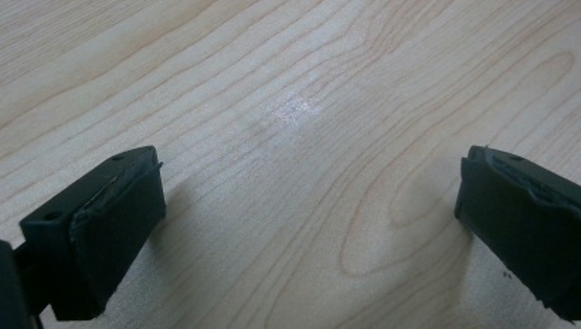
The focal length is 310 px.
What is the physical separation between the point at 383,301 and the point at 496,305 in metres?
0.034

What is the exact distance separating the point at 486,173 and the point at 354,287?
1.90 inches

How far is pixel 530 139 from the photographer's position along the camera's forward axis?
11.1cm

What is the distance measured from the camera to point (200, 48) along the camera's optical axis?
12.1cm

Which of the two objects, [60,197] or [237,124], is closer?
[60,197]

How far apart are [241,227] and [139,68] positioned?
0.073m

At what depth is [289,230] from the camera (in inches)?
3.86

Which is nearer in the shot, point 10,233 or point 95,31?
point 10,233

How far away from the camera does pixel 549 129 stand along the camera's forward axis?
0.370 feet

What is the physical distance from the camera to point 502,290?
93 millimetres

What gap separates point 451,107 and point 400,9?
0.161ft

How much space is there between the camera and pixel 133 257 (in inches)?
2.84

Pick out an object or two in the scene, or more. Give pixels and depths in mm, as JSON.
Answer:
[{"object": "table", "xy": [291, 99], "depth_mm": 114}]

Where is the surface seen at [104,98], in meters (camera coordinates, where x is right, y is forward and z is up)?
(-0.069, 0.112, 0.024)

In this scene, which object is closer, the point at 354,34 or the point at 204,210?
the point at 204,210

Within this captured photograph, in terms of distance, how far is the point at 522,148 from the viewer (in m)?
0.110

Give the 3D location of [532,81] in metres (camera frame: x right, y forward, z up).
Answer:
(0.094, 0.120, 0.032)

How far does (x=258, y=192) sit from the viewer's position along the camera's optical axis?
0.102 m
